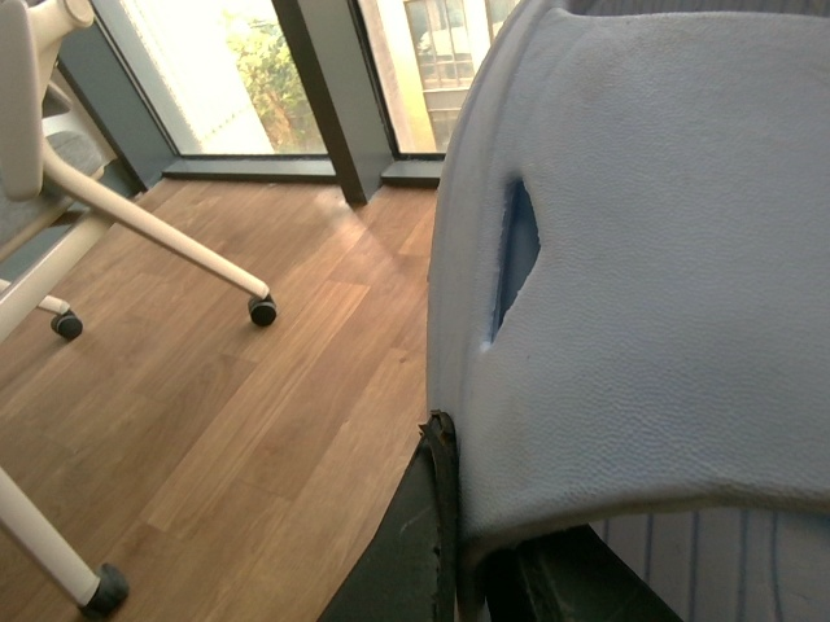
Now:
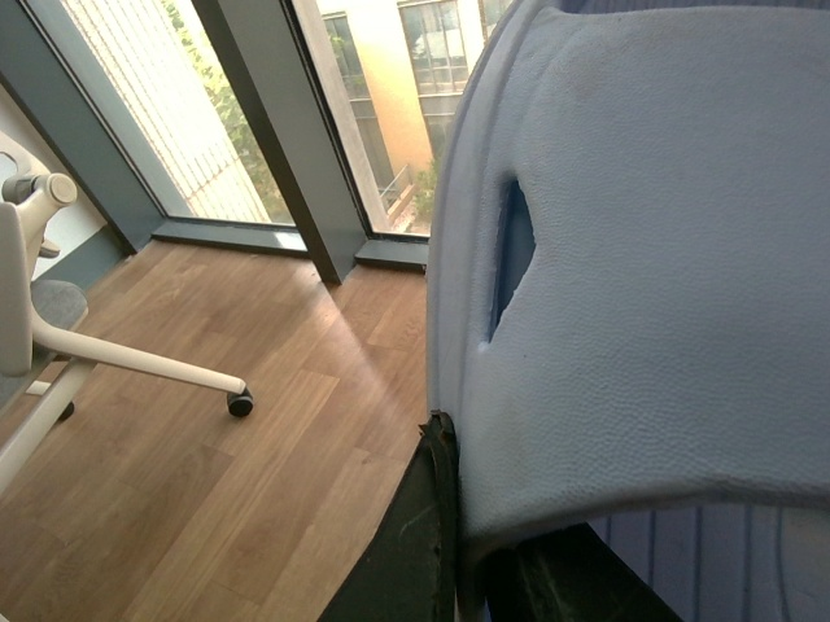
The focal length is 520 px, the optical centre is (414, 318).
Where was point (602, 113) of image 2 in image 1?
moved
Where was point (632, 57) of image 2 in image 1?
moved
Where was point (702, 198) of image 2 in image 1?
moved
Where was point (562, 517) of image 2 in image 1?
on the gripper
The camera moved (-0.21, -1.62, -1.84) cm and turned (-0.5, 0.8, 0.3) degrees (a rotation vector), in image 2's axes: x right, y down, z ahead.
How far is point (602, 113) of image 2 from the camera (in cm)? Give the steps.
Match in image 1: it moved, so can't triangulate
Depth by eye ≈ 7.5 cm
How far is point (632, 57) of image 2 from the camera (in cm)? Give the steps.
Match in image 1: it moved, so can't triangulate
Depth by eye ≈ 7.8 cm
